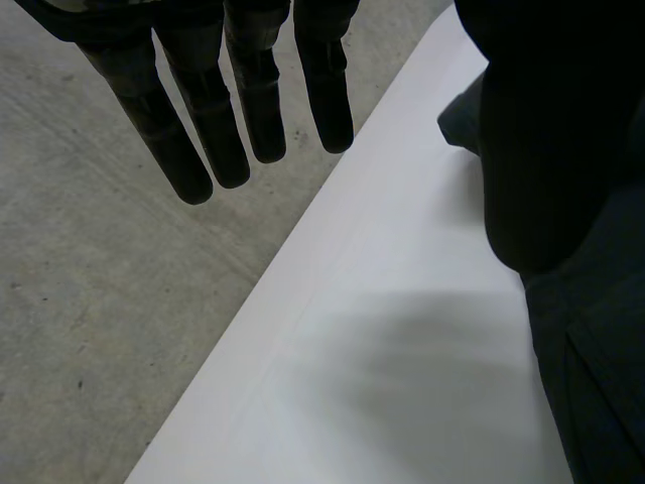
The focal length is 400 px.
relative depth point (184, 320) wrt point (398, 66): -237mm.
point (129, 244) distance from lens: 454mm.
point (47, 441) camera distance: 396mm.
